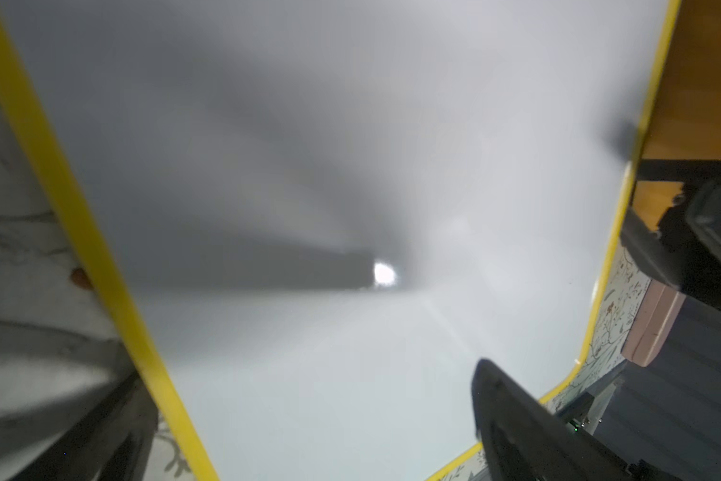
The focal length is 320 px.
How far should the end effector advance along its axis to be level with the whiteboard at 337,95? 2.1 cm.
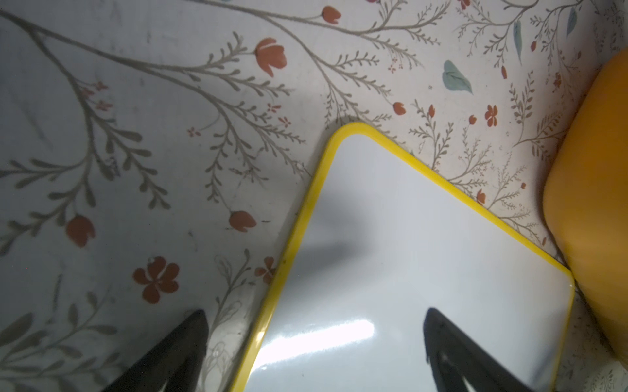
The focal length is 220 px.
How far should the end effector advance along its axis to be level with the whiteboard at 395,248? 4.5 cm.
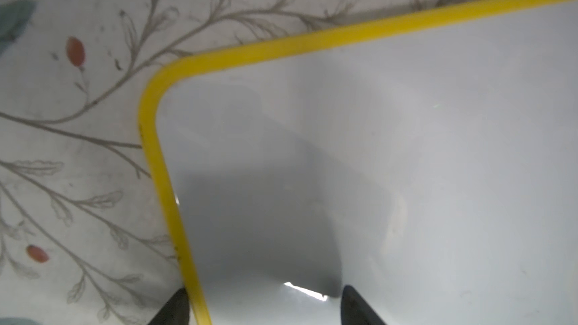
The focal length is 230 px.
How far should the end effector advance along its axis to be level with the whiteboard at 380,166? 1.8 cm.
